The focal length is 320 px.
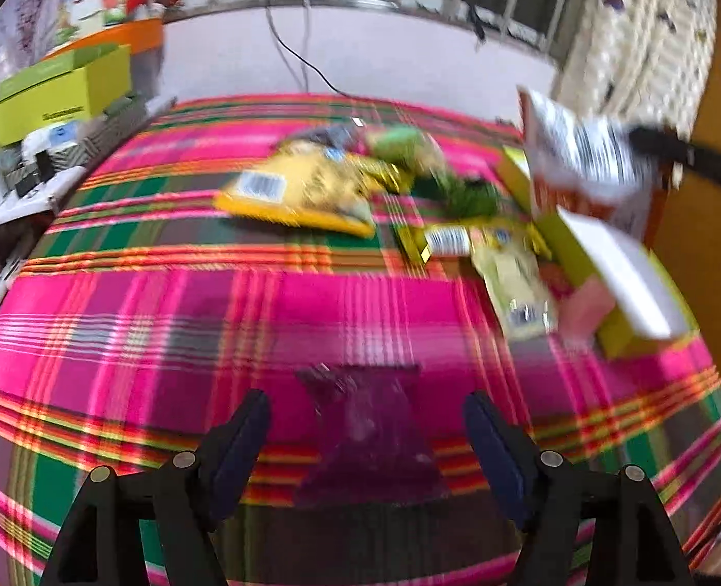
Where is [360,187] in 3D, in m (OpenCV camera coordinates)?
(0.000, -0.065, 0.189)

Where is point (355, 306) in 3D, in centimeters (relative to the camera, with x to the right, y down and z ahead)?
(-0.3, 0.8, 18.4)

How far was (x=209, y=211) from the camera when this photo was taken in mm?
227

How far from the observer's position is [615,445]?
136 millimetres

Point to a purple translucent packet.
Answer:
[367,431]

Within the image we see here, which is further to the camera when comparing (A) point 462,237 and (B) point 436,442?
(A) point 462,237

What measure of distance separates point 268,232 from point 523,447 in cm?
20.3

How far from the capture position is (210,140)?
1.070ft

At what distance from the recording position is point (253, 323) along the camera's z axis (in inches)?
6.56

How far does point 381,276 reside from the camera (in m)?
0.203

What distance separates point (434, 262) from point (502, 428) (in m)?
0.151

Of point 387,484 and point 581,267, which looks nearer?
point 387,484

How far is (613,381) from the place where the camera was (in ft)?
0.555

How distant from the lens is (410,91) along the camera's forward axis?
65.9 cm

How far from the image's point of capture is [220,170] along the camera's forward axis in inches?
10.81

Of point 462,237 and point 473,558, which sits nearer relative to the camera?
point 473,558

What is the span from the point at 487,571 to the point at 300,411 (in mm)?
119

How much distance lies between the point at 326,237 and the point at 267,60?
64.3cm
